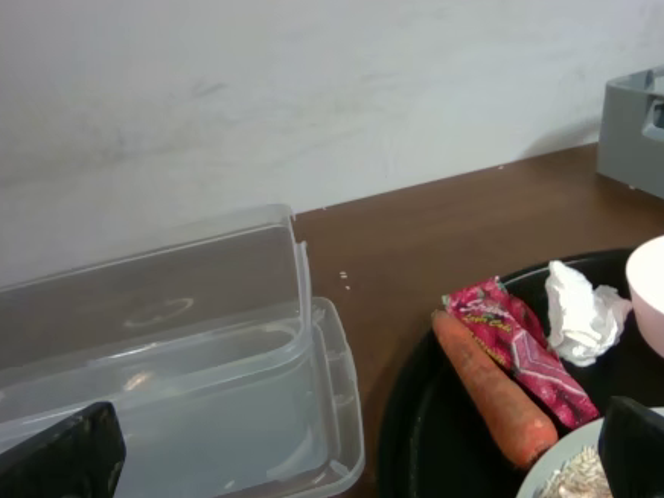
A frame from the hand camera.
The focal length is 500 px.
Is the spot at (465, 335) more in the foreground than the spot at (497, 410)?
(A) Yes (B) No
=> (B) No
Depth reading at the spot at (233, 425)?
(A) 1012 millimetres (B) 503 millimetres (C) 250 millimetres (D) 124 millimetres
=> (C) 250 millimetres
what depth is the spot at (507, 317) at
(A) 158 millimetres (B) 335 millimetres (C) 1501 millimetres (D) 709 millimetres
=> (B) 335 millimetres
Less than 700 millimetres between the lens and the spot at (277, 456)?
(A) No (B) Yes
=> (B) Yes
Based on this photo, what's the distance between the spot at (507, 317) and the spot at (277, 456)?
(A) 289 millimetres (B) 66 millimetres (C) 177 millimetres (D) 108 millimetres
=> (C) 177 millimetres
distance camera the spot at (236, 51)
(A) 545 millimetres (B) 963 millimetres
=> (A) 545 millimetres
